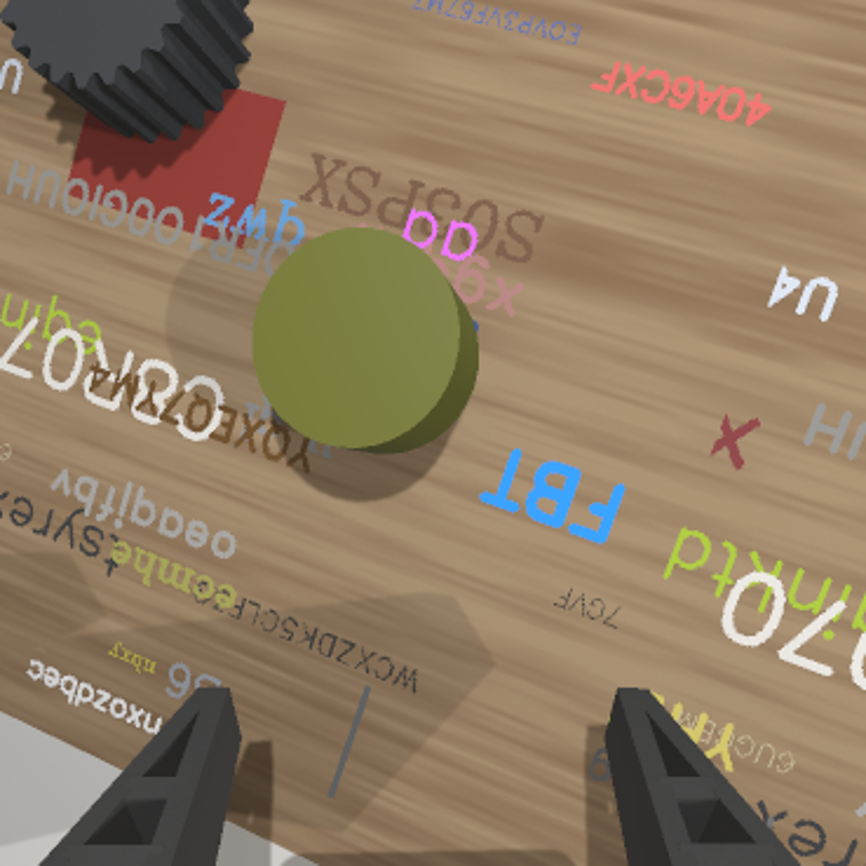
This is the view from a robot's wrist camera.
How far ahead of the fingertips is the cylinder, measured along the gripper's pointing direction? (in centimetres) Number only.
4.7
How far ahead of the fingertips is the gear, measured along the gripper's pointing direction? (in centimetres) Number only.
8.9
How far ahead of the fingertips is the surface at column 442, row 217, measured along the gripper's pointing direction? (in centimetres) Number only.
7.9
